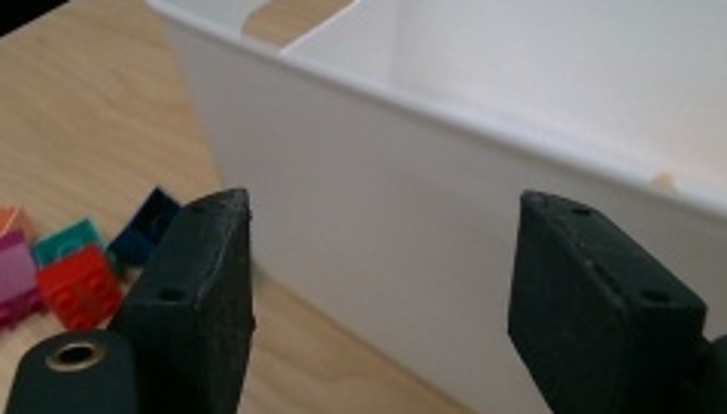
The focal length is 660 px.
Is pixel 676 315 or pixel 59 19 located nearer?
pixel 676 315

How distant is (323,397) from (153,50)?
34.9 cm

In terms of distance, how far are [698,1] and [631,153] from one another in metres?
0.081

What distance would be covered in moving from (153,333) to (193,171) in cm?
33.0

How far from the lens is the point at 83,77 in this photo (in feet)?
1.625

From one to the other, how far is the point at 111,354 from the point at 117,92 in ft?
1.449

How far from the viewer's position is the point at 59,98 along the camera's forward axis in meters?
0.478

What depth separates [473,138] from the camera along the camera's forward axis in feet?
0.486

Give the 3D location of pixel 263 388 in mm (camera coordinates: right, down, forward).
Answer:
(-43, 77, 276)

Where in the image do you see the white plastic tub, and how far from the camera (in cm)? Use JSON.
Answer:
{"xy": [536, 162], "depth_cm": 12.7}

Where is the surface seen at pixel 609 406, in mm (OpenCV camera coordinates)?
(28, 23, 77)

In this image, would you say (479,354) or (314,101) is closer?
(314,101)

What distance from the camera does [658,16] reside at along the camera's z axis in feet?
0.957

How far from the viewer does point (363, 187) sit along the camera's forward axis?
19.5 cm

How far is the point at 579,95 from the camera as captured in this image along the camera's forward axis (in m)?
0.339

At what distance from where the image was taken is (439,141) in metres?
0.157

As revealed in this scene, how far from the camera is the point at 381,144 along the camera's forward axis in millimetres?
174

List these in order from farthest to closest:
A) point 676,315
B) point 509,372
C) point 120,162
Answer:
point 120,162
point 509,372
point 676,315
